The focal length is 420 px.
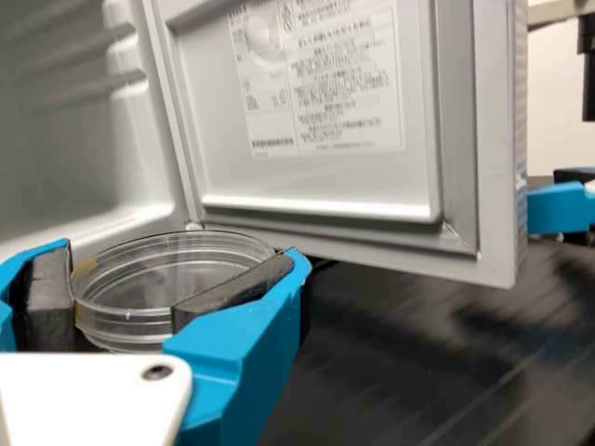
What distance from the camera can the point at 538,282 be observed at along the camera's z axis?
1.058ft

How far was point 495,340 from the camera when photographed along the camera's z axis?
0.26m

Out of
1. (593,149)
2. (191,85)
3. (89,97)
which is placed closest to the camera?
(191,85)

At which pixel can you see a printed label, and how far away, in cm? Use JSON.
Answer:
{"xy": [317, 75], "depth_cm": 29.3}

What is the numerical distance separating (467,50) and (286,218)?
0.602ft

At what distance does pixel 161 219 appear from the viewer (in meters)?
0.44

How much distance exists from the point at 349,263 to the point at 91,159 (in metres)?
0.33

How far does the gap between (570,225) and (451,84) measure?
150mm

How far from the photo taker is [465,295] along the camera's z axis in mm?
318

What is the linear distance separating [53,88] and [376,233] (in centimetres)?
43.0

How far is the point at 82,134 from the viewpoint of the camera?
0.49 m

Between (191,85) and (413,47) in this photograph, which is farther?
(191,85)

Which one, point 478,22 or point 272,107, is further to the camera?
point 272,107

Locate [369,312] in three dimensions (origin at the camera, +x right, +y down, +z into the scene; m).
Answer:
(0.057, 0.070, 0.314)

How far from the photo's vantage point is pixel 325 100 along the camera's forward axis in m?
0.29

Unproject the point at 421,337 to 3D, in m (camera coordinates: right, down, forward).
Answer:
(0.084, 0.078, 0.276)

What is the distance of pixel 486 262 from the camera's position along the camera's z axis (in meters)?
0.25

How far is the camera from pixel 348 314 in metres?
0.32
